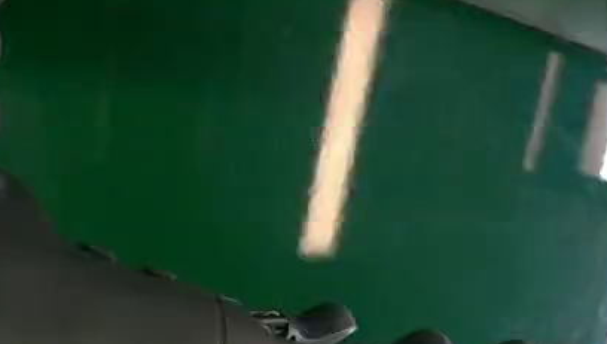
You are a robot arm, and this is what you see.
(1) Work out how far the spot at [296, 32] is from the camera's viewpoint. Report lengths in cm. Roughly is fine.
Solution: About 30 centimeters
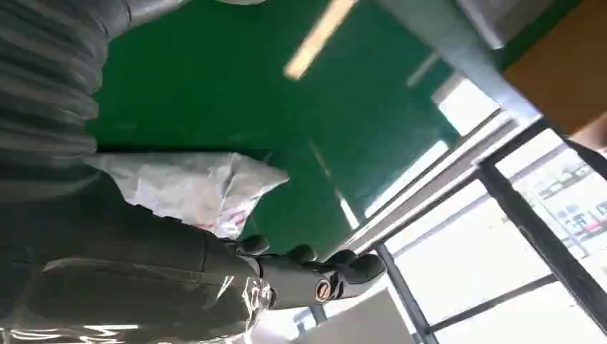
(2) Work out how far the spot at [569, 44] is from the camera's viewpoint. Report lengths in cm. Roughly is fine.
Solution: About 35 centimeters
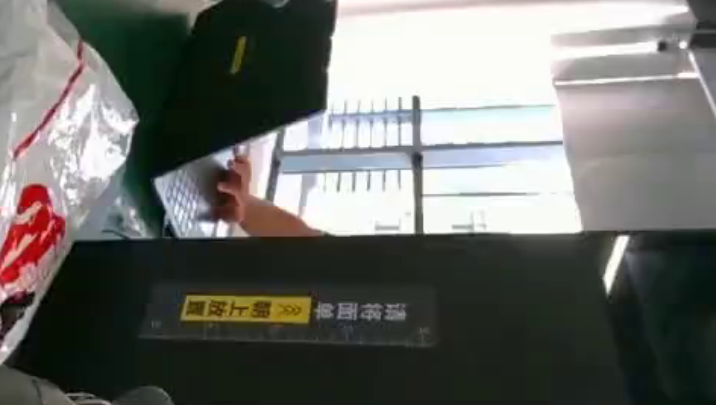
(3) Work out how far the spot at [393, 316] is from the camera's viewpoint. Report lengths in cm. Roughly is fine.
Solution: About 44 centimeters
